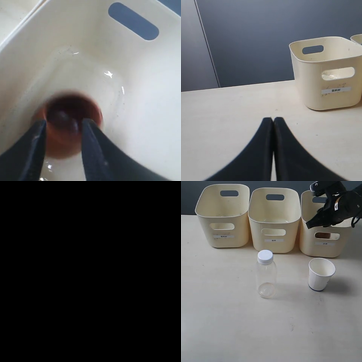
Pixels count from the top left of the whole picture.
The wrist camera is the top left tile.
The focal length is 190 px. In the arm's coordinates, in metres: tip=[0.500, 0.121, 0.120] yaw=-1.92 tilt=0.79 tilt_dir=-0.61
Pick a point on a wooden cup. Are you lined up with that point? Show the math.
Wooden cup: at (68, 124)
Where the gripper would land if it went straight down: (35, 147)
Gap right in the image: about 0.047 m
Gap up in the image: about 0.033 m
Image right, in the arm's axes = (cos(yaw), sin(yaw)) = (cos(-1.92), sin(-1.92)) = (-0.342, -0.940)
Image up, in the arm's axes = (-sin(yaw), cos(yaw)) = (0.940, -0.342)
Move = gap right * image right + gap up * image up = 0.047 * (-0.342, -0.940) + 0.033 * (0.940, -0.342) = (0.015, -0.055) m
New position = tip + move = (0.500, 0.121) + (0.015, -0.055) = (0.515, 0.066) m
Distance to move = sqrt(0.015^2 + (-0.055)^2) = 0.057 m
Lined up (within 0.02 m)? 0.057 >= 0.02, so no
